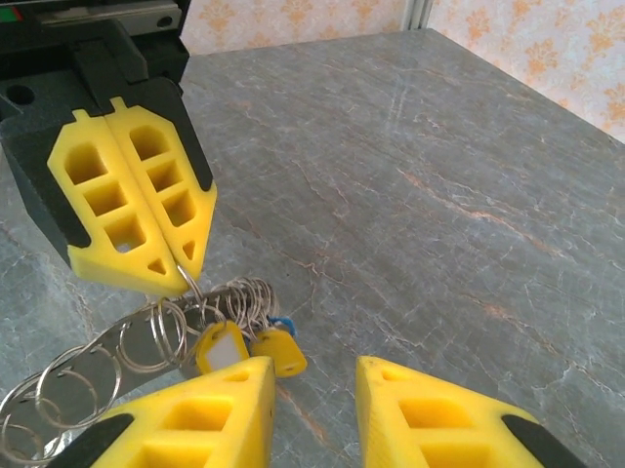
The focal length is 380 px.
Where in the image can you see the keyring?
(137,341)

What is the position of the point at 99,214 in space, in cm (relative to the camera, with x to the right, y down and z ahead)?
(-7.0, -0.5, 12.2)

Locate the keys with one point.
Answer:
(223, 351)

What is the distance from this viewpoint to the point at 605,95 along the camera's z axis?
1.679 feet

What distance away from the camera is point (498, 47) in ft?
2.092

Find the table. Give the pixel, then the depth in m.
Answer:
(469, 195), 0.401 m

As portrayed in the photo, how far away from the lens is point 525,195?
407mm

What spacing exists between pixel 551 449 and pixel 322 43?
699 mm

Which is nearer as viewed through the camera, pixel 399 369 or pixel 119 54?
pixel 399 369

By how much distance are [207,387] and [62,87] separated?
97 millimetres

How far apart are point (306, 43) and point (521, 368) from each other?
59.0 centimetres

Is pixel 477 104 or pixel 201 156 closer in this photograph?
pixel 201 156

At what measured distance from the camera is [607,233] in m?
0.375

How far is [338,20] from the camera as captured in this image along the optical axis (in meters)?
0.707

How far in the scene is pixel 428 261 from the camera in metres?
0.335

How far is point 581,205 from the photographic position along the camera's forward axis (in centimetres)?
40.2

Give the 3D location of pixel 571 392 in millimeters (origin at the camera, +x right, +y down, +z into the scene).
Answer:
(177, 112, 263)

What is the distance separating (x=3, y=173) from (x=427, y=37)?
689mm

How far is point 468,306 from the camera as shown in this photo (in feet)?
1.004

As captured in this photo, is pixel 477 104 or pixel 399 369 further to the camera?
pixel 477 104
